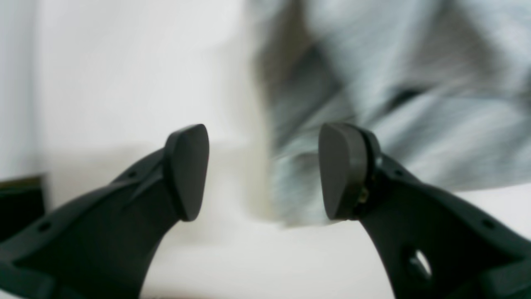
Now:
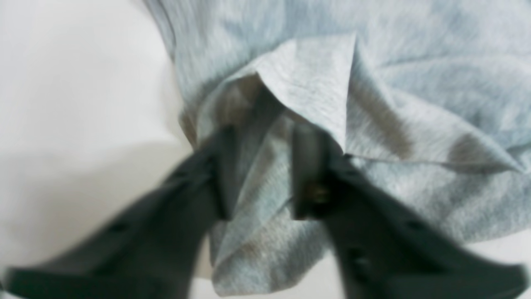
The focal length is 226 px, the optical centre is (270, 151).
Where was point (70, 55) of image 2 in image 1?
[149, 14]
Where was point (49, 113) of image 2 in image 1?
[130, 66]
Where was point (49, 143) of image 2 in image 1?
[130, 93]
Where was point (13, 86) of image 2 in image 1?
[99, 44]
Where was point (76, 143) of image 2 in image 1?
[152, 92]
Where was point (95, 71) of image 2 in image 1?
[170, 26]
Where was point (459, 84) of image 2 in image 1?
out of view
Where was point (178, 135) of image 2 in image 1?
[243, 83]
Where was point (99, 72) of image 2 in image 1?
[174, 27]
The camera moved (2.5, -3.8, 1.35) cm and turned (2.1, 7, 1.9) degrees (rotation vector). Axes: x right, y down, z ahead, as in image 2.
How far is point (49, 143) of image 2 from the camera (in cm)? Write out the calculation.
Match in image 1: (130, 93)
Lens distortion: small
Corrected for the turn = (130, 93) rotated by (-2.1, -7, -1.9) degrees = (88, 102)
Disparity in y = 102 - 143 = -41 px
Pixels from centre = 102 - 151 = -49 px
Depth = (focal length * move down - pixels from centre * move ahead) / disparity = (226 * (-3.8) - (-49) * 1.35) / (-41) = (-858.8 - (-66.15)) / (-41) = -792.65 / (-41) = 19.3 cm
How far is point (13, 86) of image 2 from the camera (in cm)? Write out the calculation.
Match in image 1: (99, 44)
Lens distortion: too large to triangulate
Depth by eye: about 20.2 cm
